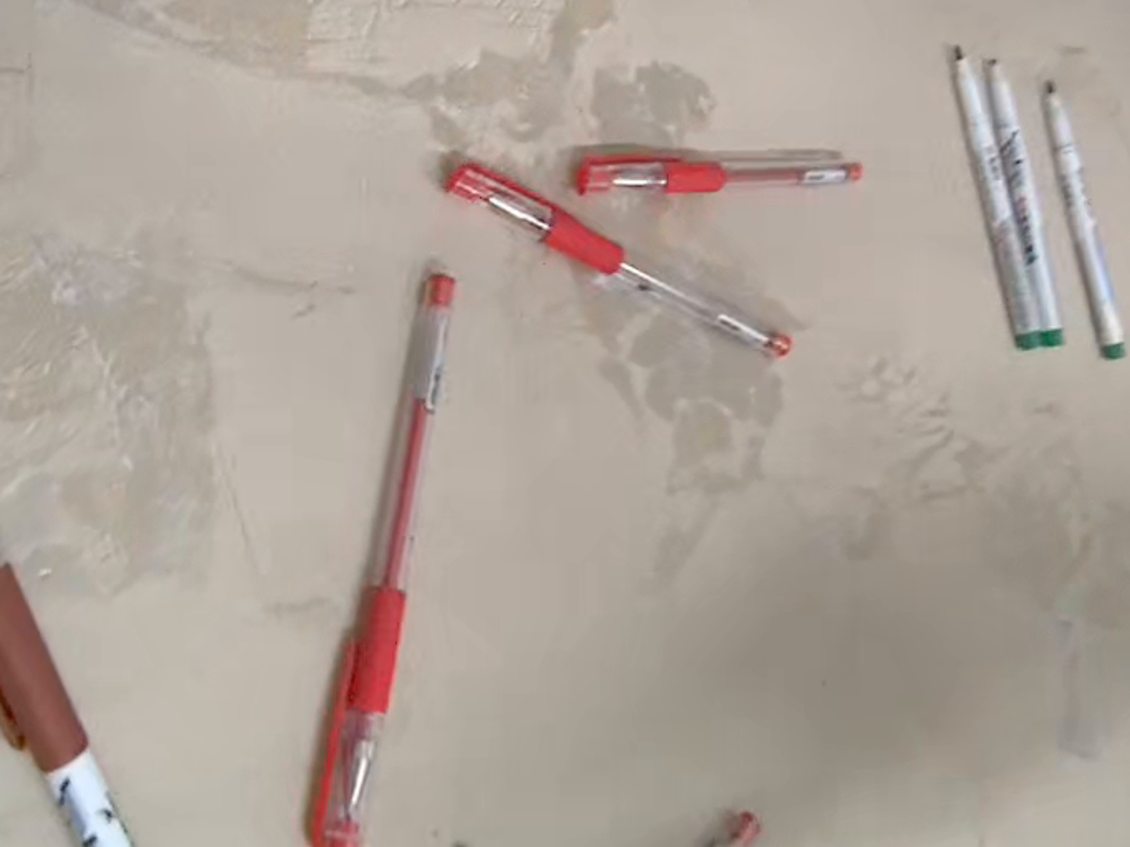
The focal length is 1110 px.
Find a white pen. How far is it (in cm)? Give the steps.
Location: (1066, 154)
Opposite edges: (1047, 81), (1116, 358)
Size in pixels = sqrt((1116 - 1047)**2 + (358 - 81)**2) = 285 px
True size ~ 13.9 cm
Distance from the camera = focal length * true size / size in pixels = 1110 * 13.9 / 285 = 54.1 cm
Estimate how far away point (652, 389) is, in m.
0.38
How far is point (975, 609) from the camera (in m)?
0.46
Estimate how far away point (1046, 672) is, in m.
0.48
